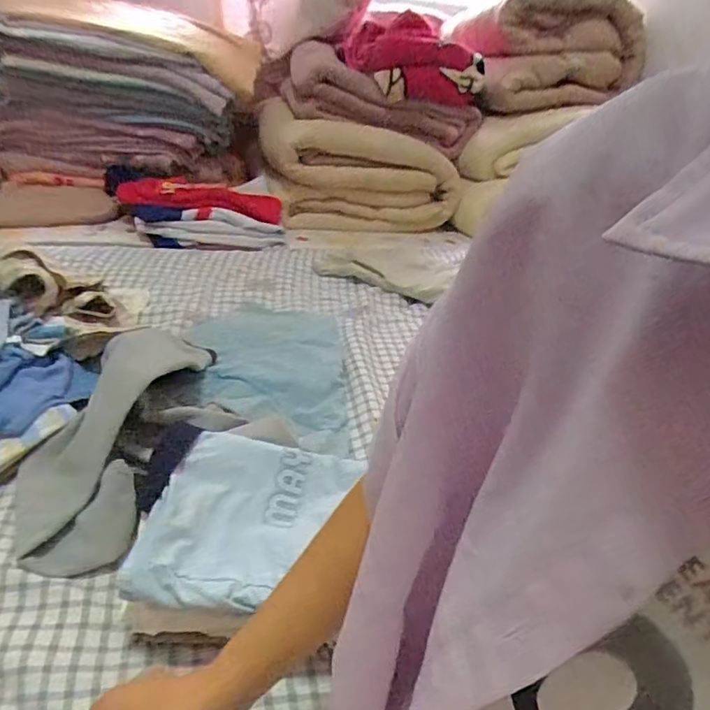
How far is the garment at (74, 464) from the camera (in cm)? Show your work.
Endpoints: (153, 329), (44, 575)
Real size ~ 31.3 cm
Size in the image = sqrt((153 - 44)**2 + (575 - 329)**2) = 269 px
Focal length ~ 550 px
Distance = focal length * real size / size in the image = 550 * 31.3 / 269 = 64.0 cm
